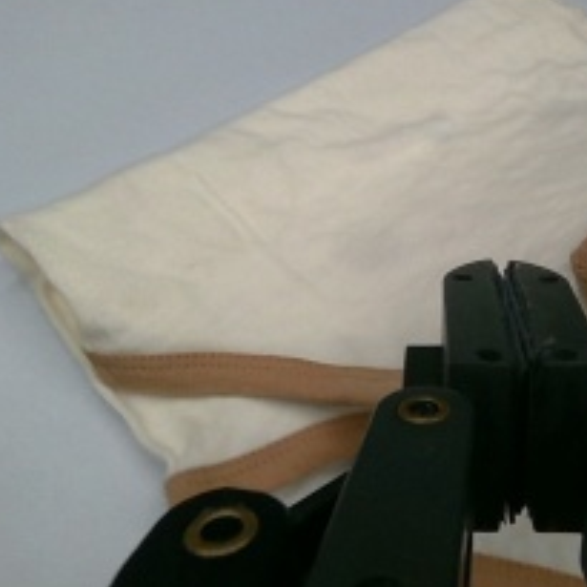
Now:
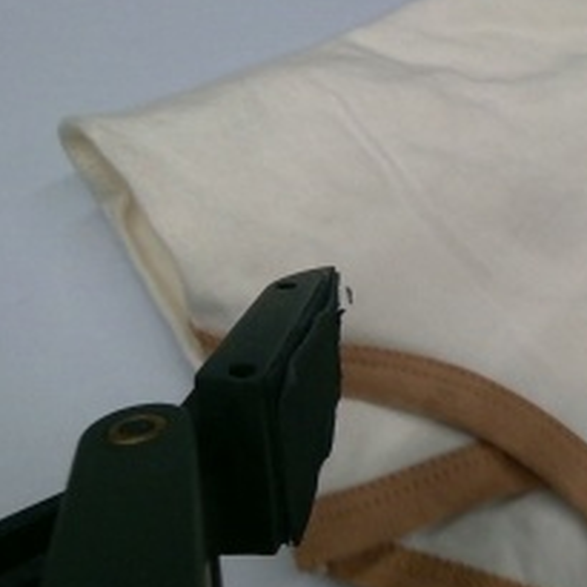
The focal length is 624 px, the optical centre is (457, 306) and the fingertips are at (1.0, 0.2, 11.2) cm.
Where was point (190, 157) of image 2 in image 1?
[78, 230]
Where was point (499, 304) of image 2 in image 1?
[326, 311]
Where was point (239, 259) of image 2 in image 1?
[118, 296]
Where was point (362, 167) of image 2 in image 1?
[218, 226]
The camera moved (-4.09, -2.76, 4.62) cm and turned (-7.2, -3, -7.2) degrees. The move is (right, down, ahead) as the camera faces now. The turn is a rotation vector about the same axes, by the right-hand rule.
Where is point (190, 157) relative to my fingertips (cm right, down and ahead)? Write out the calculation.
Match in image 1: (78, 230)
Lens distortion: small
With the camera's turn undone = (78, 230) rotated by (7.2, 3, 7.2) degrees = (129, 107)
Shift in x = 129 − 190 = -61 px
Pixels from centre = 129 − 457 = -328 px
Depth = (focal length × move right − pixels from centre × move ahead) ÷ shift = (624 × (-4.09) − (-328) × 4.62) ÷ (-61) = (-2552.16 − (-1515.36)) ÷ (-61) = -1036.8 ÷ (-61) = 17.0 cm
Right of the camera = (x − centre x) × depth ÷ focal length = (190 − 457) × 17.0 ÷ 624 = -7.3 cm
Down from the camera = (y − centre y) × depth ÷ focal length = (157 − 306) × 17.0 ÷ 624 = -4.1 cm
From the fingertips = (right, down, depth) − fingertips = (-7.3, -4.1, 17.0) − (1.0, 0.2, 11.2) = (-8.3, -4.3, 5.8) cm
Between the fingers? no
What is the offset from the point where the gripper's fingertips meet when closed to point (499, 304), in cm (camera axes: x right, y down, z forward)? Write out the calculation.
Match in image 1: (326, 311)
Lens distortion: small
With the camera's turn undone = (326, 311) rotated by (7.2, 3, 7.2) degrees = (364, 218)
Shift in x = 364 − 499 = -135 px
Pixels from centre = 364 − 457 = -93 px
Depth = (focal length × move right − pixels from centre × move ahead) ÷ shift = (624 × (-4.09) − (-93) × 4.62) ÷ (-135) = (-2552.16 − (-429.66)) ÷ (-135) = -2122.5 ÷ (-135) = 15.7 cm
Right of the camera = (x − centre x) × depth ÷ focal length = (499 − 457) × 15.7 ÷ 624 = 1.1 cm
Down from the camera = (y − centre y) × depth ÷ focal length = (304 − 306) × 15.7 ÷ 624 = -0.1 cm
From the fingertips = (right, down, depth) − fingertips = (1.1, -0.1, 15.7) − (1.0, 0.2, 11.2) = (0.1, -0.3, 4.5) cm
Between the fingers? no
